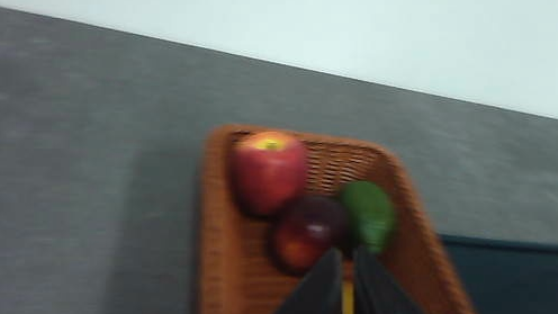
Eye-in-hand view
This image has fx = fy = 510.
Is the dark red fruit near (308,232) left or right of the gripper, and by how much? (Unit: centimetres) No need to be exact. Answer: Maybe 3 cm to the left.
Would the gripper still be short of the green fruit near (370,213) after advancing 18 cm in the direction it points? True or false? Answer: True
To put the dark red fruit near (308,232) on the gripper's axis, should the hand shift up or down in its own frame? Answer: You'd move down.
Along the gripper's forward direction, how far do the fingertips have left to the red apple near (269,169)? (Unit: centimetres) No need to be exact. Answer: Roughly 29 cm ahead of the tips.
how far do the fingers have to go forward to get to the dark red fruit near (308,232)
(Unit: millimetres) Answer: 243 mm.
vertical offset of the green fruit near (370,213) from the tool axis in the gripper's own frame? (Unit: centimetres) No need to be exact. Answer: Move the gripper 14 cm down.
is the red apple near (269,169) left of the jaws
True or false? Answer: True
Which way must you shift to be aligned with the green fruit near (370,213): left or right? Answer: That's right.
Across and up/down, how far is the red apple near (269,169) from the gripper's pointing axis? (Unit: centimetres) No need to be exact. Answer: It's 7 cm to the left and 10 cm down.
